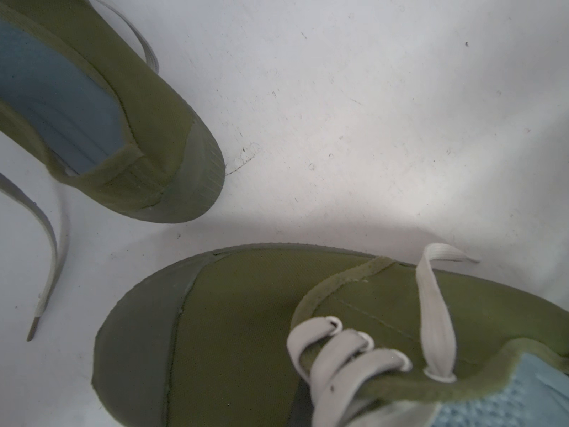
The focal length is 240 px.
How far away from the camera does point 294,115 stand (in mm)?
174

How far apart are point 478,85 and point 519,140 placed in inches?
1.84

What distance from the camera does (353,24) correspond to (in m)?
0.177

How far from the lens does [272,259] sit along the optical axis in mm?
116

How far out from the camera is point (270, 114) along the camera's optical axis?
175 mm

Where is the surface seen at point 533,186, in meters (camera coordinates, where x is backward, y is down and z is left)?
(-0.154, -0.018, -0.174)

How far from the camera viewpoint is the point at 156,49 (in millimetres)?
188

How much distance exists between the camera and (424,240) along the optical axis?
0.156 m

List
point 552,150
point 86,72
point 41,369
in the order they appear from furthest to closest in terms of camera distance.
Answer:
point 41,369, point 552,150, point 86,72

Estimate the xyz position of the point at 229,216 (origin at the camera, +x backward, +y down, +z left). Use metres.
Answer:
(-0.171, 0.002, 0.037)

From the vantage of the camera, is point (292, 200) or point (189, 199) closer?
point (189, 199)

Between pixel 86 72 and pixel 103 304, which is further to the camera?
pixel 103 304

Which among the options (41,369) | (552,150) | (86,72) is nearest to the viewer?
(86,72)

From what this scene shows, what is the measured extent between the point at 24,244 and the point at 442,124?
12.11 inches

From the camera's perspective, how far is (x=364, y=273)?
0.107m

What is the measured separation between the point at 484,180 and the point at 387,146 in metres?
0.071

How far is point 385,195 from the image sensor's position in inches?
6.38

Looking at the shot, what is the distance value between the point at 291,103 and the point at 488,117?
5.50 inches

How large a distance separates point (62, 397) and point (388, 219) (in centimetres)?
25.2

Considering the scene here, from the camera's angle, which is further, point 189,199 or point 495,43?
point 495,43

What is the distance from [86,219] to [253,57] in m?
0.161

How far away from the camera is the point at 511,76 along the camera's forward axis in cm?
16.1

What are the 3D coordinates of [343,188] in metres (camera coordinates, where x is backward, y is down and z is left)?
(-0.166, -0.016, -0.042)
